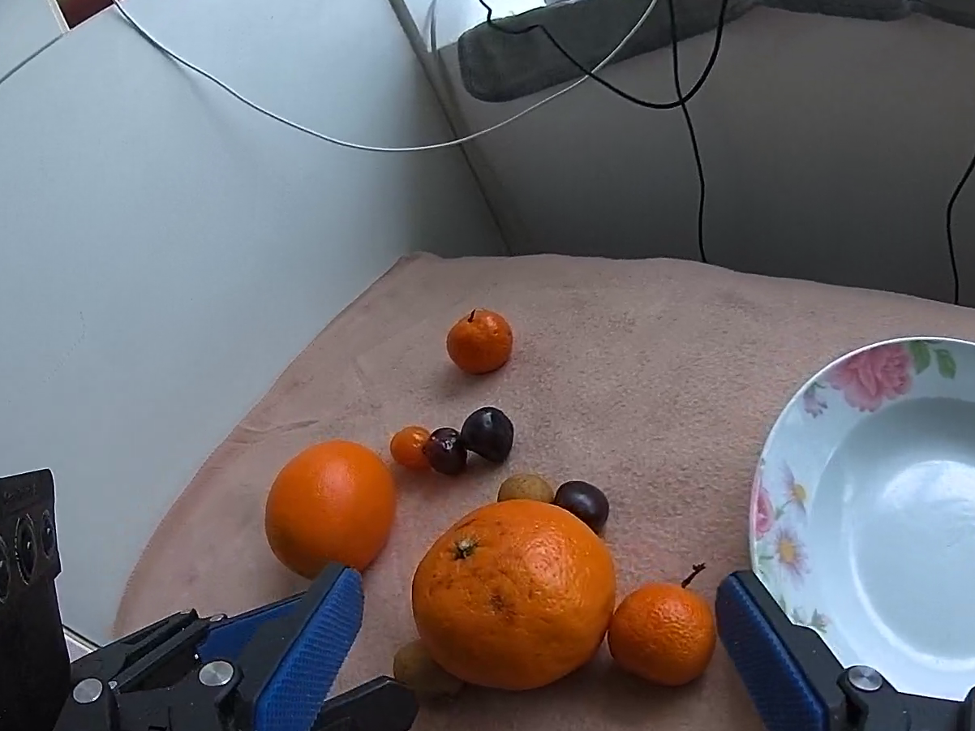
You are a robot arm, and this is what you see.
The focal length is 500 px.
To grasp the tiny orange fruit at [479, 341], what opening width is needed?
Approx. 41 mm
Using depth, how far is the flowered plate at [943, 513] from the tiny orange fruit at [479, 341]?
Approx. 260 mm
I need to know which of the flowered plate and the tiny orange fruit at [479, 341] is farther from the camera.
The tiny orange fruit
